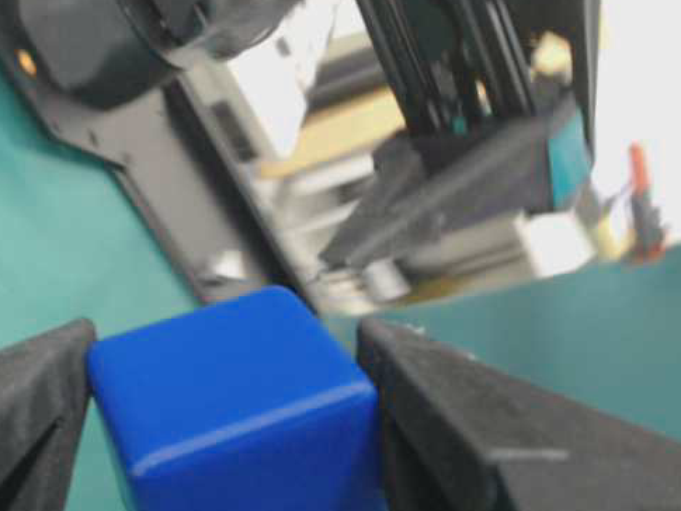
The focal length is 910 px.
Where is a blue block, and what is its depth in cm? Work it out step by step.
Location: (240, 412)
Endpoints: (125, 492), (377, 413)
Apparent span = sqrt((377 - 125)^2 + (492 - 413)^2) = 264 px
Real span ≈ 3.4 cm
Distance = focal length * real span / apparent span = 910 * 3.4 / 264 = 11.7 cm
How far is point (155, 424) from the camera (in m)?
0.117
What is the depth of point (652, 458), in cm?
9.0
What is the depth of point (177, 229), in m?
0.694
